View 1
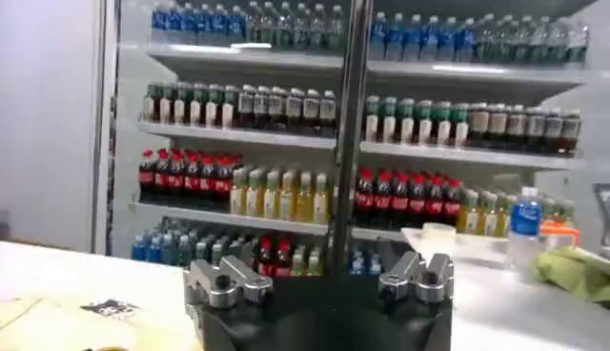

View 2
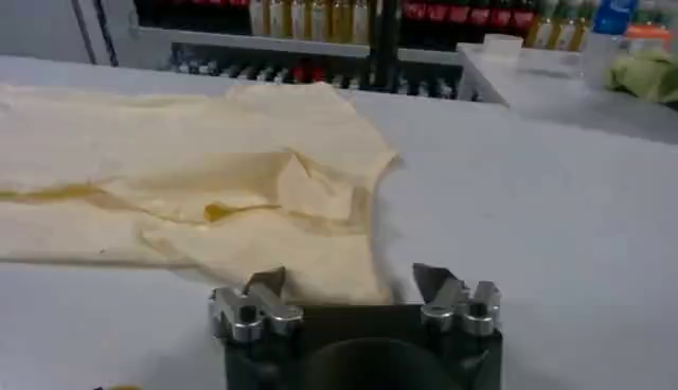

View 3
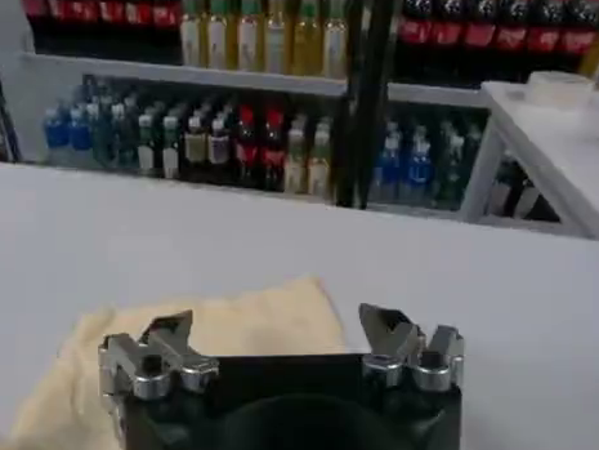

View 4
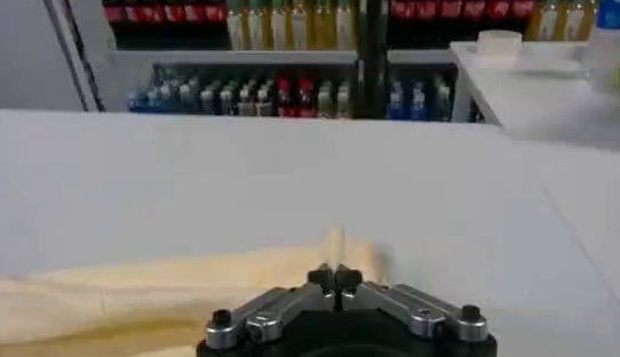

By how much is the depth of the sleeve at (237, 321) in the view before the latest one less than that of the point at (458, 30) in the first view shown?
1.02 m
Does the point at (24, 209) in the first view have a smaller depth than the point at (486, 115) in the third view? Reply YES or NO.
NO
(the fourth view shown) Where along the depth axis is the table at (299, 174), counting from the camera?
0.45 m
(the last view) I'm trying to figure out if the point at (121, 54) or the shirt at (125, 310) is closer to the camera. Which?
the shirt at (125, 310)
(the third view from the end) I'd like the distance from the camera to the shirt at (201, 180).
0.32 m
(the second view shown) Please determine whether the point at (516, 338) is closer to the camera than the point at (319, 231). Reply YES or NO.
YES
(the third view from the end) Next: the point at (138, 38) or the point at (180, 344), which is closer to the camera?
the point at (180, 344)
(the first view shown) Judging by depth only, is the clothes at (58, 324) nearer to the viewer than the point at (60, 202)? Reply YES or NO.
YES
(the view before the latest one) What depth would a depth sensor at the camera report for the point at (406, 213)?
1.20 m
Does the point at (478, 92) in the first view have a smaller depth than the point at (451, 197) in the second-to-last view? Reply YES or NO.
NO
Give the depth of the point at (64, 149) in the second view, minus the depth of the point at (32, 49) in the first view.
-1.69 m
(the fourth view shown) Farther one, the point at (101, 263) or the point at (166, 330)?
the point at (101, 263)
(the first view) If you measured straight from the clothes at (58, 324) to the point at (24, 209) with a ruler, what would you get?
2.36 m
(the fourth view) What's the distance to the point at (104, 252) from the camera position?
0.35 m
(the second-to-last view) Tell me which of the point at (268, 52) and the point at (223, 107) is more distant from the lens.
the point at (223, 107)
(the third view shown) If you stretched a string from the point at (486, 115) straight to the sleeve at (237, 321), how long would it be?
1.14 m
